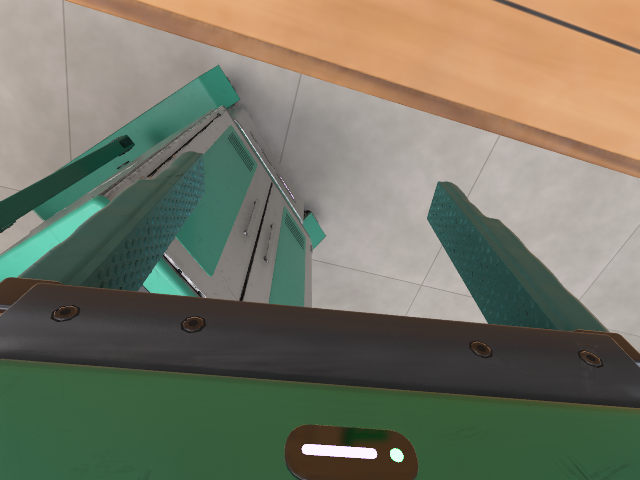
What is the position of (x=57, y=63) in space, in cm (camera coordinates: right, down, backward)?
(-69.2, -46.5, -96.4)

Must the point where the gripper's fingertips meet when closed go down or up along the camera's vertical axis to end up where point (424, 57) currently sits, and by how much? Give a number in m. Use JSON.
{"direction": "up", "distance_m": 0.116}

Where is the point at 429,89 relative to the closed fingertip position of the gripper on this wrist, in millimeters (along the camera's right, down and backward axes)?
(90, -95, -97)

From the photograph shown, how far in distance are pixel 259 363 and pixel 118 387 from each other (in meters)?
0.022

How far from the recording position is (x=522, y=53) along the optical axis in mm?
291

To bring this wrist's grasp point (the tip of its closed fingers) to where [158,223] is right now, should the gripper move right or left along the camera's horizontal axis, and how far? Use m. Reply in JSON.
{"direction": "left", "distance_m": 0.063}

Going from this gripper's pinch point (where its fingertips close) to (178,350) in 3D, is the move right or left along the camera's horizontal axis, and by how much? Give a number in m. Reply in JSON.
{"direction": "left", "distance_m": 0.026}

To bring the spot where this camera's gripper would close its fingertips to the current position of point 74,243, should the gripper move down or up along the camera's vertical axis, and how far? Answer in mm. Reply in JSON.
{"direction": "down", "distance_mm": 31}

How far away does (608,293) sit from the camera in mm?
1361

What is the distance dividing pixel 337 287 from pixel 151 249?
1.217m

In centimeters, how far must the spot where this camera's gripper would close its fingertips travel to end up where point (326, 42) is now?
14.8

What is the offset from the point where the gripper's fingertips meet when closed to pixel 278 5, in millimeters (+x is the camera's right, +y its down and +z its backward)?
(-31, -145, -67)

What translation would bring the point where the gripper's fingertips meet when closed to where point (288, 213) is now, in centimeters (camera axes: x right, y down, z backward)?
(-7.4, -3.2, -64.9)

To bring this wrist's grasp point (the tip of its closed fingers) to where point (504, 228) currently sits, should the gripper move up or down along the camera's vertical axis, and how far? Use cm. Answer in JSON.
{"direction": "down", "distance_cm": 2.5}

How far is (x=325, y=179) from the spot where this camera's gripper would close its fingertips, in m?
0.937

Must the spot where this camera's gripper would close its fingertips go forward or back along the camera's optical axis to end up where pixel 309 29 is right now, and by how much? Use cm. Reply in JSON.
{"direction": "forward", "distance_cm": 7.5}

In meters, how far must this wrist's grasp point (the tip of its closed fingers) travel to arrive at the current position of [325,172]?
0.929

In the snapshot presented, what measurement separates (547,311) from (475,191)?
3.742 ft

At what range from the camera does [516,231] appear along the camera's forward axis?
1.227 meters

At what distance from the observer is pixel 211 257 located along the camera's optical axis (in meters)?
0.451
